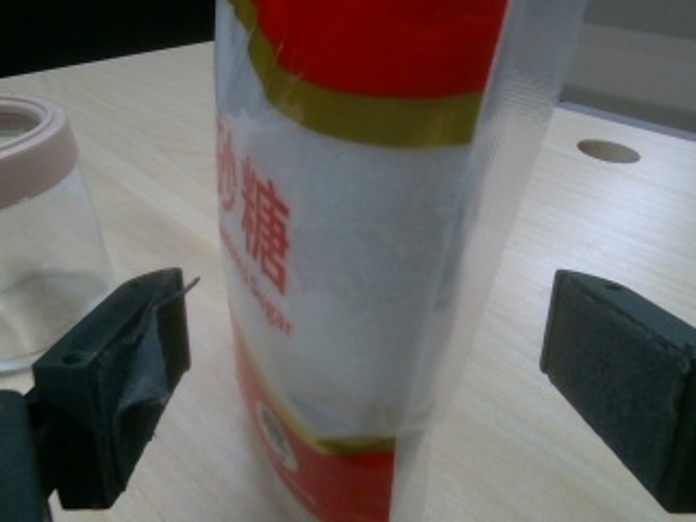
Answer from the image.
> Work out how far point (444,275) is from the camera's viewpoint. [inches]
Roughly 3.0 inches from the viewpoint.
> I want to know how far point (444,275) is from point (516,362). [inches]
Close to 5.9 inches.
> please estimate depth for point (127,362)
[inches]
It's about 2.8 inches away.
